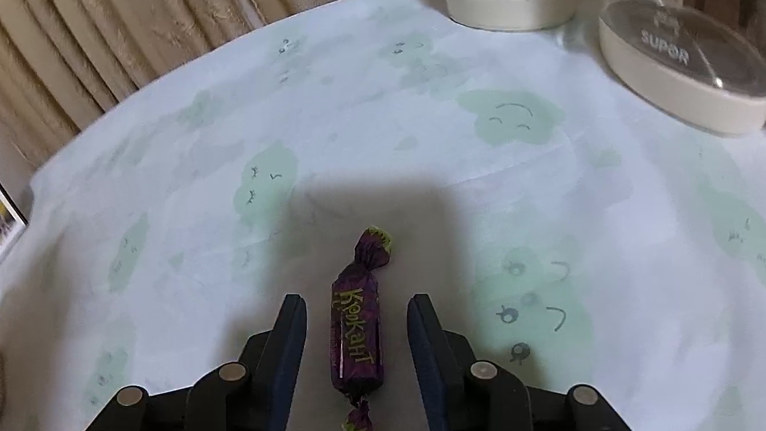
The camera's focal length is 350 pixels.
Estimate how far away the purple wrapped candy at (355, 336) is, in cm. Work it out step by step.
Real span: about 1.8 cm
Endpoints: (330, 335), (380, 338)
Span in pixels = sqrt((380 - 330)^2 + (338 - 335)^2) = 50 px
Distance = focal length * real span / span in pixels = 350 * 1.8 / 50 = 12.6 cm
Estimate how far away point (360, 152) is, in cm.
19.8
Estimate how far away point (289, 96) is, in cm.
27.1
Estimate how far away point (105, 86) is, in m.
0.745
